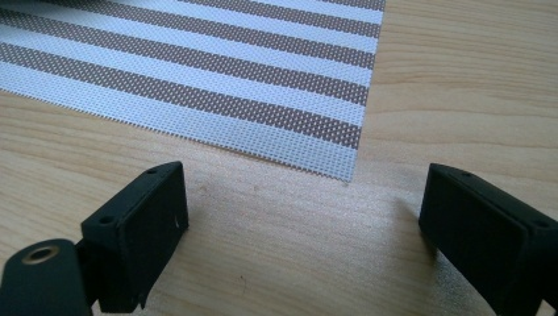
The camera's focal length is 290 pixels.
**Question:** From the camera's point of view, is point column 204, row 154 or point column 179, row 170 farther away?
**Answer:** point column 204, row 154

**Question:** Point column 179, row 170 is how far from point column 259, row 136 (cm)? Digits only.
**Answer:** 4.3

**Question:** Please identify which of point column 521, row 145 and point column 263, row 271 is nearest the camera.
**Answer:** point column 263, row 271

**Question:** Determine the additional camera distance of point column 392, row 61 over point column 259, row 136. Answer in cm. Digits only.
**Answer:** 2.1

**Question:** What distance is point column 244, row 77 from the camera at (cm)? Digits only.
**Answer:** 13.2

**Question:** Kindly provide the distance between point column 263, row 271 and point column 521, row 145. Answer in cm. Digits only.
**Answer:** 11.4

